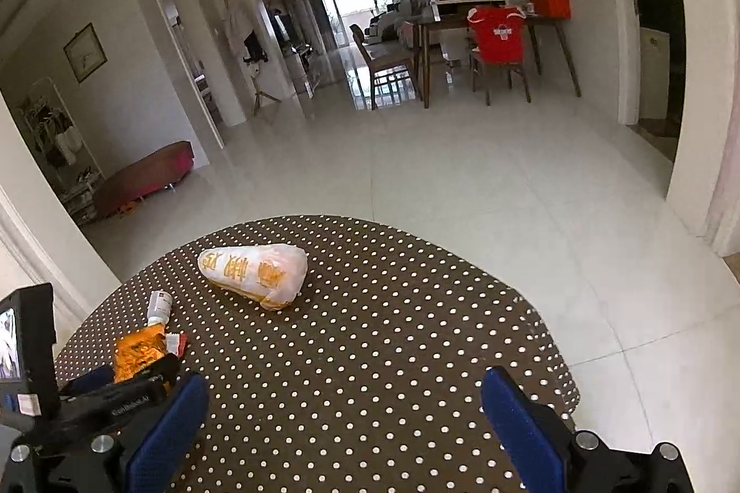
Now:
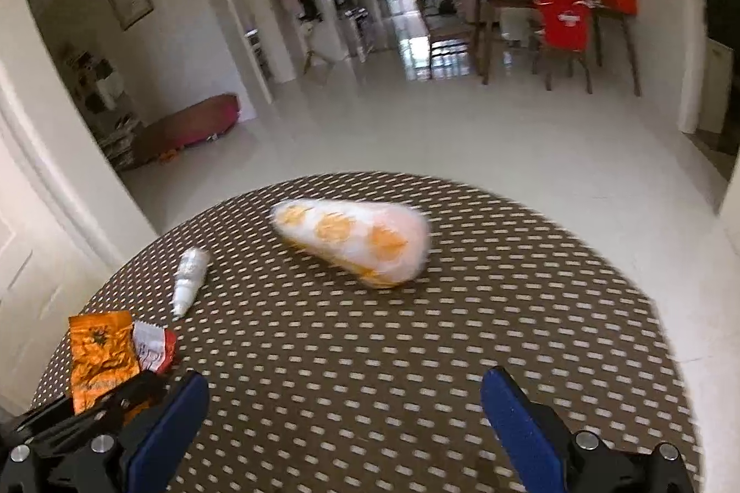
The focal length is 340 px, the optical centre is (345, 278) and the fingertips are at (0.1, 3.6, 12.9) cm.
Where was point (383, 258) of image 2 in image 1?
[269, 287]
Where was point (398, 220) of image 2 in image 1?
[281, 256]
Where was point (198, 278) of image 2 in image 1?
[166, 314]
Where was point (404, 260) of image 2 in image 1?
[283, 286]
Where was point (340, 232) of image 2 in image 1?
[240, 270]
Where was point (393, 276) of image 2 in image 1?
[278, 299]
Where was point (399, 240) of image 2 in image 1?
[279, 272]
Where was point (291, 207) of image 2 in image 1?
[209, 254]
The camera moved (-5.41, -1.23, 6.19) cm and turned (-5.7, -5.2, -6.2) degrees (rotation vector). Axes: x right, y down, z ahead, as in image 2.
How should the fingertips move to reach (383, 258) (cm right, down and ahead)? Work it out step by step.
Same point in image 1: (269, 287)
Lens distortion: small
Without the rotation = (269, 287) rotated by (5.7, 5.2, 6.2) degrees = (302, 247)
Shift in x = 302 - 383 = -81 px
Pixels from centre = 302 - 345 = -43 px
Depth = (focal length * move right - pixels from centre * move ahead) / shift = (340 * (-5.41) - (-43) * 6.19) / (-81) = (-1839.4 - (-266.17)) / (-81) = -1573.23 / (-81) = 19.4 cm
Right of the camera = (x - centre x) * depth / focal length = (383 - 345) * 19.4 / 340 = 2.2 cm
Down from the camera = (y - centre y) * depth / focal length = (258 - 278) * 19.4 / 340 = -1.1 cm
From the fingertips = (right, down, depth) - fingertips = (2.2, -1.1, 19.4) - (0.1, 3.6, 12.9) = (2.1, -4.7, 6.5) cm
If I closed now, would that point be between the fingertips? no
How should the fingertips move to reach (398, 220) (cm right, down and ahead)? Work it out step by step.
Same point in image 1: (281, 256)
Lens distortion: small
Without the rotation = (281, 256) rotated by (5.7, 5.2, 6.2) degrees = (316, 217)
Shift in x = 316 - 398 = -82 px
Pixels from centre = 316 - 345 = -29 px
Depth = (focal length * move right - pixels from centre * move ahead) / shift = (340 * (-5.41) - (-29) * 6.19) / (-82) = (-1839.4 - (-179.51)) / (-82) = -1659.89 / (-82) = 20.2 cm
Right of the camera = (x - centre x) * depth / focal length = (398 - 345) * 20.2 / 340 = 3.1 cm
Down from the camera = (y - centre y) * depth / focal length = (220 - 278) * 20.2 / 340 = -3.4 cm
From the fingertips = (right, down, depth) - fingertips = (3.1, -3.4, 20.2) - (0.1, 3.6, 12.9) = (3.0, -7.0, 7.3) cm
If I closed now, would that point be between the fingertips? no
